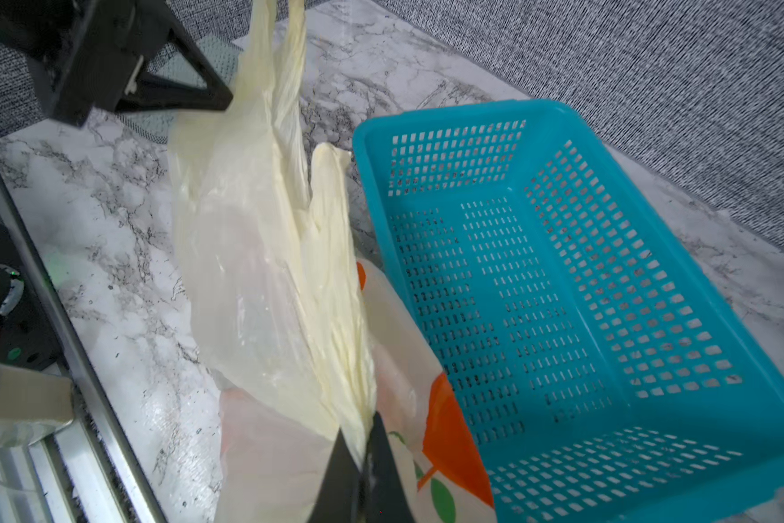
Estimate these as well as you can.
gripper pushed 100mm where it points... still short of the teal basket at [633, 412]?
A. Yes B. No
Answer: A
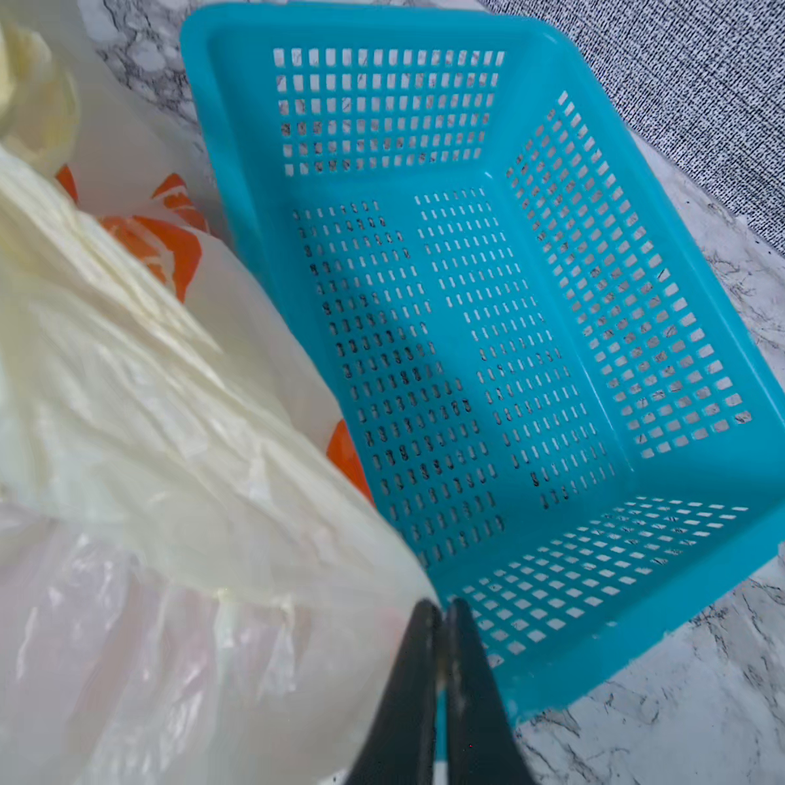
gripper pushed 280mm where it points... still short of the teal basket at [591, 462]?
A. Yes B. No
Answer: B
